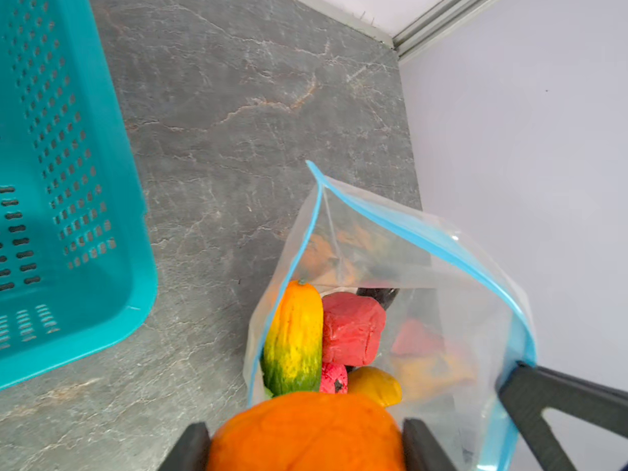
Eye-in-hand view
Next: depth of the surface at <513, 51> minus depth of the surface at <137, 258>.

The range offset of the surface at <513, 51> beyond the surface at <137, 258> is 360 millimeters.

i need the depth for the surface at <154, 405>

Seen from the camera, the surface at <154, 405> lies at a depth of 277 millimeters.

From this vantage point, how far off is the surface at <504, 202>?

Looking through the camera, the surface at <504, 202> is about 564 millimeters away.

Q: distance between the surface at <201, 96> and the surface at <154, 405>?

The distance of the surface at <201, 96> from the surface at <154, 405> is about 282 millimeters.

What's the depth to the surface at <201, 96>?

The photo places the surface at <201, 96> at a depth of 360 millimeters.

